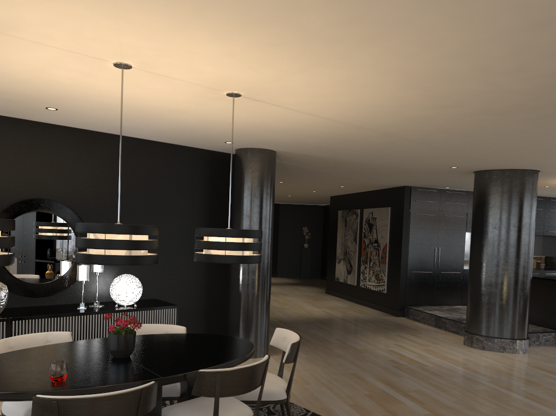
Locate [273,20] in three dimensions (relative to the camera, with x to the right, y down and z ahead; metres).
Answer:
(-0.02, -0.94, 2.55)

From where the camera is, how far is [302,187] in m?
11.4

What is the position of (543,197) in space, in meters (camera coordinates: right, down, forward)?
(6.10, -0.24, 11.15)

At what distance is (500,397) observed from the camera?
16.4ft

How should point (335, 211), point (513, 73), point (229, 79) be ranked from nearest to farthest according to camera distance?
1. point (513, 73)
2. point (229, 79)
3. point (335, 211)

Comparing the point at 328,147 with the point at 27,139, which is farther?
the point at 328,147

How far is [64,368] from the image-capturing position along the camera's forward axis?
2.65 meters

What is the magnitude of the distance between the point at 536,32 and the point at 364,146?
131 inches

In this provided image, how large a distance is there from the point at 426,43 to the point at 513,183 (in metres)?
5.18

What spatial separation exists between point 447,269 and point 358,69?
8025mm

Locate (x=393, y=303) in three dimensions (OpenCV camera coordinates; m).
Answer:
(2.45, 2.04, 10.09)

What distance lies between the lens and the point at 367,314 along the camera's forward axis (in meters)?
10.0

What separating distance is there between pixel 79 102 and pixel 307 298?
29.1 ft

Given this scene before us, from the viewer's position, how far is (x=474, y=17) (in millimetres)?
2411

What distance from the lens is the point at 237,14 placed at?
250cm

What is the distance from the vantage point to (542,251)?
1194cm

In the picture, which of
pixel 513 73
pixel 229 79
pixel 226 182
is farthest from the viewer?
pixel 226 182

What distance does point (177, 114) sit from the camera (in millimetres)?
4652

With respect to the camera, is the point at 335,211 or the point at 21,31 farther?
the point at 335,211

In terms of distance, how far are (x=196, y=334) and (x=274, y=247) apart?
1371 centimetres

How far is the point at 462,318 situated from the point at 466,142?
180 inches

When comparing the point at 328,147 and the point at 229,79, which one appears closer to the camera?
the point at 229,79

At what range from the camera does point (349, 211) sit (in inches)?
483
